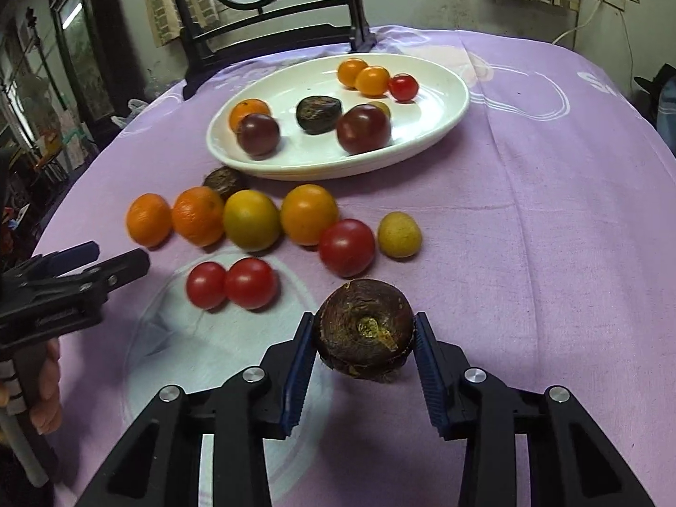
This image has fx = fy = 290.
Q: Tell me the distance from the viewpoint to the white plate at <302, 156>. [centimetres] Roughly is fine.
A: 23 centimetres
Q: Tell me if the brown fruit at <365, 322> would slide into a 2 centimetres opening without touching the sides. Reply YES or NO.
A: NO
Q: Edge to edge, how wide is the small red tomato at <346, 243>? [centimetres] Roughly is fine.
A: 3 centimetres
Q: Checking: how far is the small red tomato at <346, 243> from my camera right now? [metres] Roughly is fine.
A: 0.15 metres
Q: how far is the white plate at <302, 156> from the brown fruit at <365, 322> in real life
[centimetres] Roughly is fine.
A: 17 centimetres
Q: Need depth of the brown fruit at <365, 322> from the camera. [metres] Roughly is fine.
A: 0.11 metres
